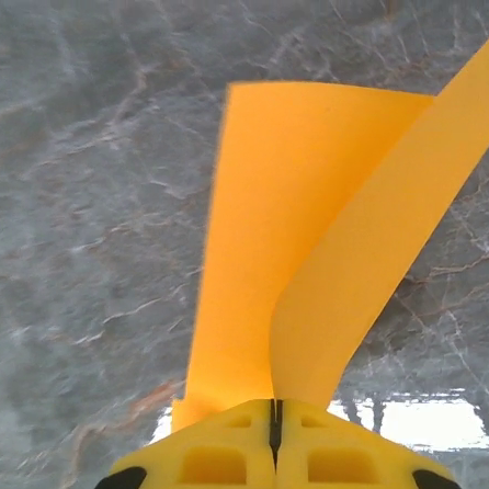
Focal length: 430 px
Vertical direction from the gripper's centerline to the paper plane near (296, 242) in wrist view:
up
TCP to the paper plane near (296, 242) along tool axis (centimeters):
5
